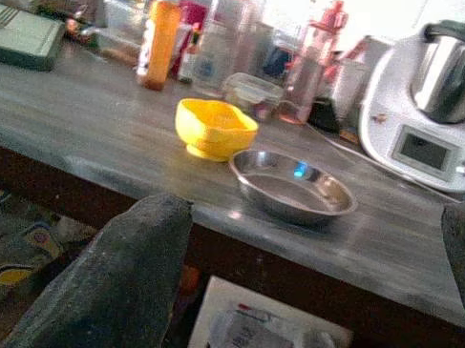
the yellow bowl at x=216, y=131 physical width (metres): 0.099
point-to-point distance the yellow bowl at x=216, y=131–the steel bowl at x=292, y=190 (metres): 0.117
